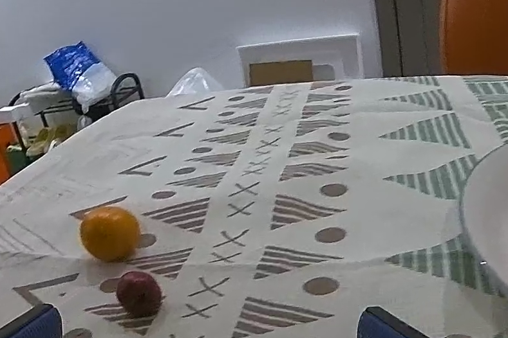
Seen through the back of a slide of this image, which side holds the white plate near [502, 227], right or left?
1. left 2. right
1.
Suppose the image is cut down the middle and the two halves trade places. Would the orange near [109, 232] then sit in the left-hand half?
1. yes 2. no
2.
